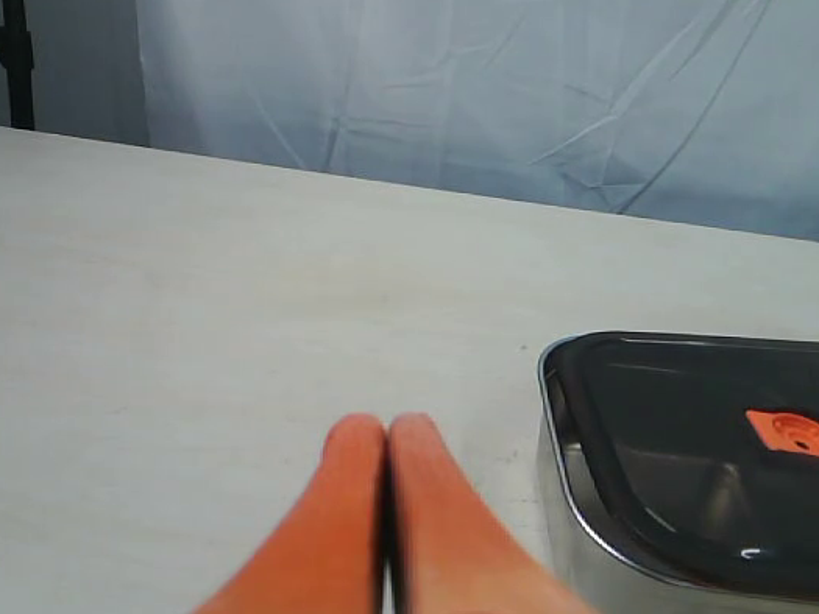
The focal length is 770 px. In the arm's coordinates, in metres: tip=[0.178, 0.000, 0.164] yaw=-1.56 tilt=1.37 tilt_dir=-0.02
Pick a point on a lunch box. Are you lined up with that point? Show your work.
Lunch box: at (693, 594)
Spot straight below the gripper: below the image
Error right in the image ~ 0.129 m
Error up in the image ~ 0.085 m
Image right, in the arm's axes = (cos(yaw), sin(yaw)) = (cos(-1.56), sin(-1.56)) = (0.011, -1.000)
Image up, in the arm's axes = (-sin(yaw), cos(yaw)) = (1.000, 0.011)
Move = error right * image right + error up * image up = 0.129 * (0.011, -1.000) + 0.085 * (1.000, 0.011) = (0.086, -0.128) m
New position = tip + move = (0.178, 0.000) + (0.086, -0.128) = (0.264, -0.128) m
Distance to move = sqrt(0.086**2 + (-0.128)**2) = 0.154 m
Lined up (within 0.02 m)? 0.154 >= 0.02, so no
